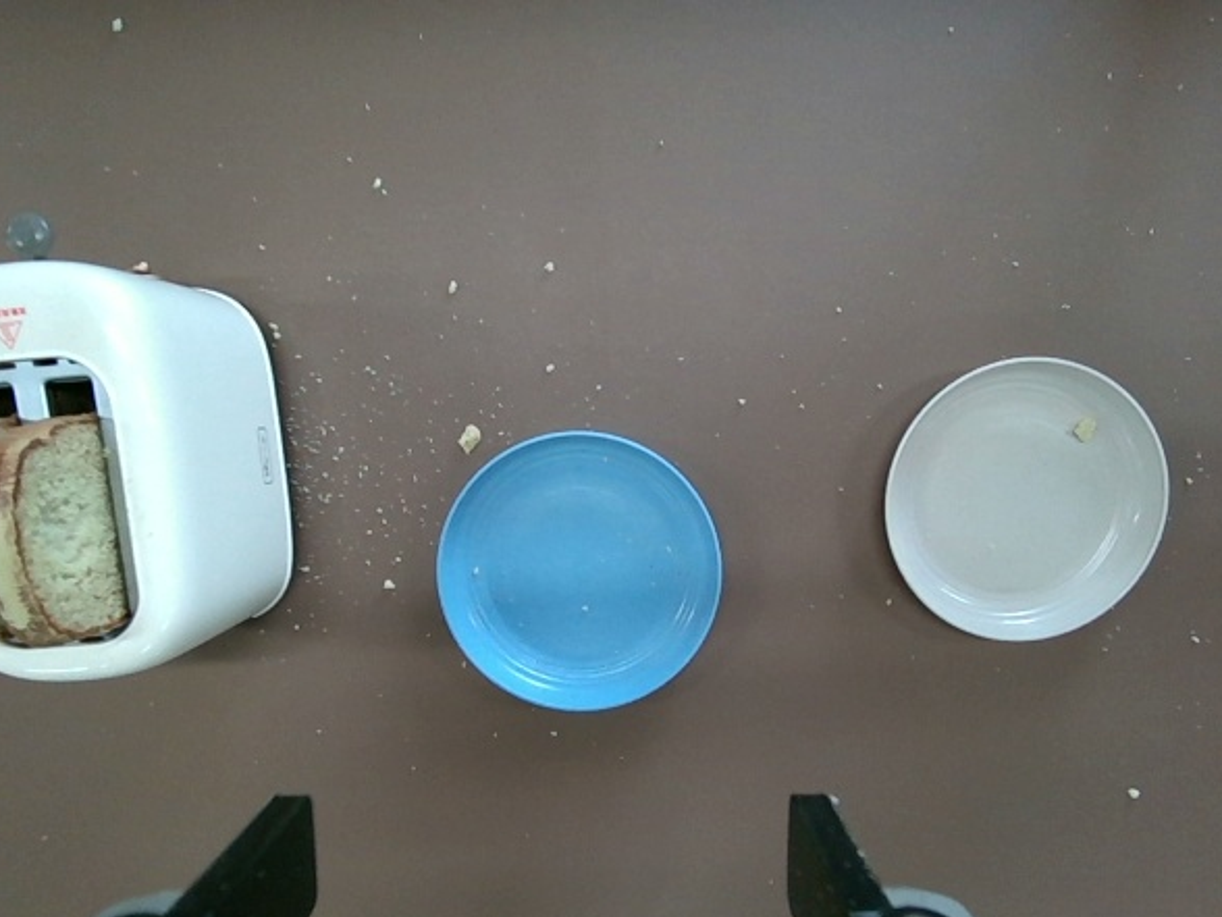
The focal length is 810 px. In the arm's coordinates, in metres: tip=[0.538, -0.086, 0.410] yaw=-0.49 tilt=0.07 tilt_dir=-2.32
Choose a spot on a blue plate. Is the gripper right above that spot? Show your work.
Blue plate: at (578, 560)
Going straight down, the gripper lands at: (601, 508)
Error right in the picture ≈ -0.016 m
Error up in the picture ≈ -0.037 m
Picture right, in the arm's axes = (cos(yaw), sin(yaw)) = (cos(-0.49), sin(-0.49)) = (0.882, -0.471)
Picture up, in the arm's axes = (-sin(yaw), cos(yaw)) = (0.471, 0.882)
Move = error right × picture right + error up × picture up = -0.016 × (0.882, -0.471) + (-0.037) × (0.471, 0.882) = (-0.032, -0.025) m
Goal = tip + move = (0.538, -0.086) + (-0.032, -0.025) = (0.506, -0.111) m
Distance to move = √((-0.032)² + (-0.025)²) = 0.041 m
Lined up (within 0.02 m)? 0.041 ≥ 0.02, so no
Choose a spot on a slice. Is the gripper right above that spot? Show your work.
Slice: at (46, 531)
Going straight down, the gripper lands at: (601, 508)
Error right in the picture ≈ -0.257 m
Error up in the picture ≈ 0.025 m, after correcting for the viewing angle (in raw pixels, the point is below the landing spot)
Picture right, in the arm's axes = (cos(yaw), sin(yaw)) = (cos(-0.49), sin(-0.49)) = (0.882, -0.471)
Picture up, in the arm's axes = (-sin(yaw), cos(yaw)) = (0.471, 0.882)
Move = error right × picture right + error up × picture up = -0.257 × (0.882, -0.471) + 0.025 × (0.471, 0.882) = (-0.215, 0.143) m
Goal = tip + move = (0.538, -0.086) + (-0.215, 0.143) = (0.323, 0.057) m
Distance to move = √((-0.215)² + 0.143²) = 0.258 m
Lined up (within 0.02 m)? 0.258 ≥ 0.02, so no
